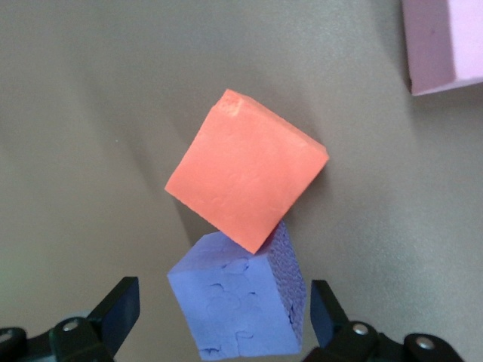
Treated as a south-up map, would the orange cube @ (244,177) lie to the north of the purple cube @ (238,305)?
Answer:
no
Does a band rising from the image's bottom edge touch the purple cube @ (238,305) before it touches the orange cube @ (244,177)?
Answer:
yes
